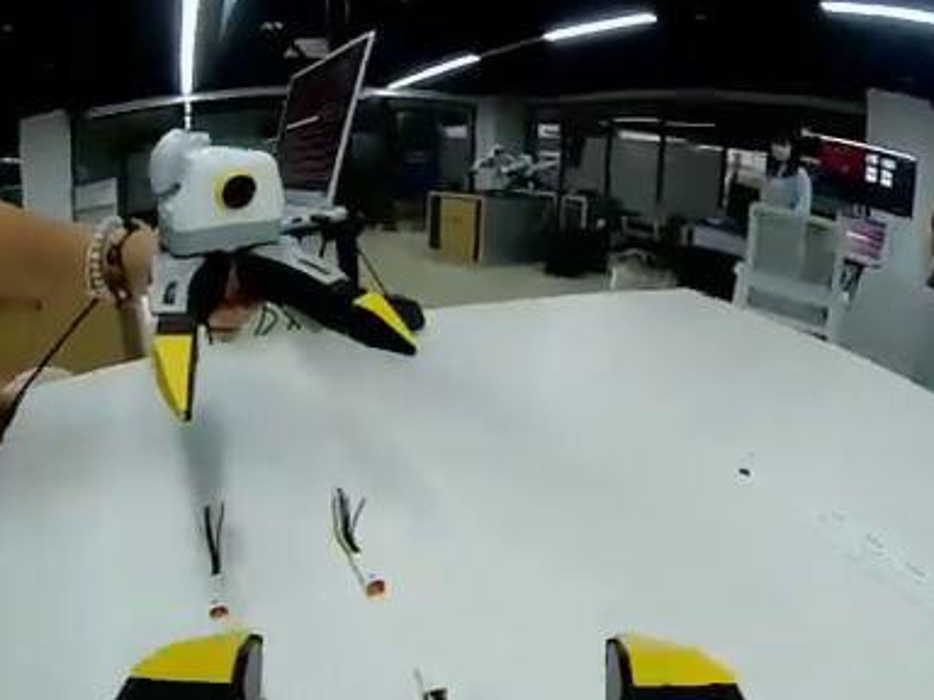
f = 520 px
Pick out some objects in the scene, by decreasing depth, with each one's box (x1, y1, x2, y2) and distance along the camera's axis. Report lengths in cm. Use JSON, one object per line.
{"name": "wooden cabinet", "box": [428, 192, 484, 262], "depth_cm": 497.7}
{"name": "computer monitor", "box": [725, 177, 761, 226], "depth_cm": 396.1}
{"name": "white chair", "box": [732, 204, 844, 340], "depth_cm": 176.3}
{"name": "computer monitor", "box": [275, 32, 375, 207], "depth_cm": 62.9}
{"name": "black wire bundle", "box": [331, 489, 387, 598], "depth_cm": 32.4}
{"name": "beaded bracelet", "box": [85, 216, 124, 299], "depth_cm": 30.2}

